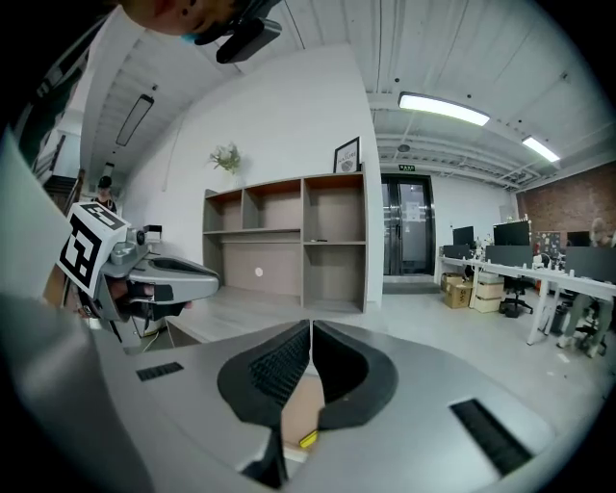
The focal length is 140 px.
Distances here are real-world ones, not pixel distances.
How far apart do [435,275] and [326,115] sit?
12.489 feet

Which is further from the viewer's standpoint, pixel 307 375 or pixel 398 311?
pixel 398 311

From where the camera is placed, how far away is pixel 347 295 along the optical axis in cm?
69.1

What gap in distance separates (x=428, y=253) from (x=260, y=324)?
3870mm

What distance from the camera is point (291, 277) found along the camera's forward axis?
30.31 inches

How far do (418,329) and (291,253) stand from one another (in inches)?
77.29

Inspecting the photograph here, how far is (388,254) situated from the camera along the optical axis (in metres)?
3.14

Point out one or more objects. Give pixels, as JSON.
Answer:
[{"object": "yellow screwdriver", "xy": [306, 440]}]

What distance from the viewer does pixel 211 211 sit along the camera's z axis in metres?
0.81

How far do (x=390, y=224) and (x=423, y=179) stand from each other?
149.5 cm

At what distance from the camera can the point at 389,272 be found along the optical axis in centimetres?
314.0

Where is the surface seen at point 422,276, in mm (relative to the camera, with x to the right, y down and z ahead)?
(2608, 670, 2845)

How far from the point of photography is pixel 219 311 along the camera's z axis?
52.3cm

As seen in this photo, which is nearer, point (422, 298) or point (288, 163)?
point (288, 163)

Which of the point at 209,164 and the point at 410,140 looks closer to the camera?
the point at 209,164

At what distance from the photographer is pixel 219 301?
621 millimetres

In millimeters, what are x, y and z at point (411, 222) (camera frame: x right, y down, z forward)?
(2400, -599, 2990)

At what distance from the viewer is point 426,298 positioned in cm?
236.6
